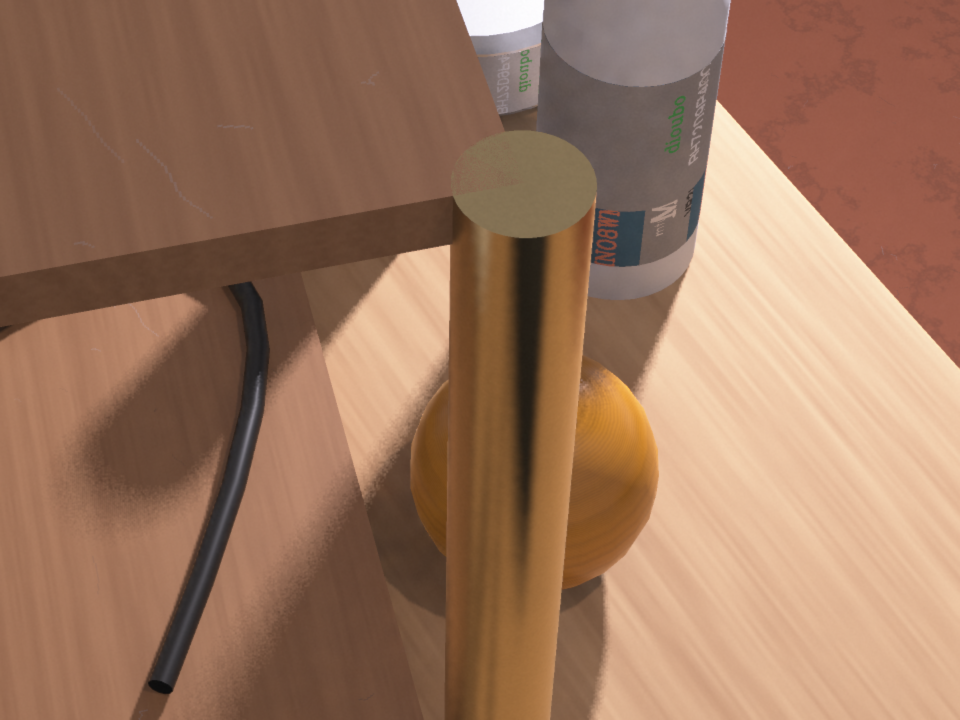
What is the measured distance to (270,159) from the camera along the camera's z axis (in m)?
0.31

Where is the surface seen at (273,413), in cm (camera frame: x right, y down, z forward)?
(-5.6, 1.5, 60.6)

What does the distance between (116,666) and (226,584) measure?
0.117 ft

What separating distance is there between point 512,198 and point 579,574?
26.2 cm

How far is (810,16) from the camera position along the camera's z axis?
185.8 cm

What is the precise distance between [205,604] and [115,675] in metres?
0.03

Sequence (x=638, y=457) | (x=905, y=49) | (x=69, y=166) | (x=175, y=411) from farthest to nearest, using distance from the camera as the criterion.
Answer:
1. (x=905, y=49)
2. (x=175, y=411)
3. (x=638, y=457)
4. (x=69, y=166)

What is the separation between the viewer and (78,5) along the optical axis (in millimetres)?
331

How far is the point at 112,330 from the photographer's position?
623 mm

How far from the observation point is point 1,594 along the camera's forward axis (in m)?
0.57

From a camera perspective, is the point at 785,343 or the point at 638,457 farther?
the point at 785,343

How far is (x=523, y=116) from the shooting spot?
69.4 cm

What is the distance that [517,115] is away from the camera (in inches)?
27.34

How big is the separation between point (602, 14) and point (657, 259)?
0.311 feet

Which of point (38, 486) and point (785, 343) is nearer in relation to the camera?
point (38, 486)

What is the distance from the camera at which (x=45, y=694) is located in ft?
1.81

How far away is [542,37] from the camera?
597 millimetres

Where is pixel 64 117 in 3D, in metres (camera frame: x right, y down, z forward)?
(-0.059, -0.035, 0.317)

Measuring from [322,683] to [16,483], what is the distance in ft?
0.34

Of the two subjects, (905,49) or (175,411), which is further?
(905,49)

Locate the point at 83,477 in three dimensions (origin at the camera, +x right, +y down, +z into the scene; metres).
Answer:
(-0.106, 0.031, 0.592)

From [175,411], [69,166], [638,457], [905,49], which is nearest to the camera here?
[69,166]
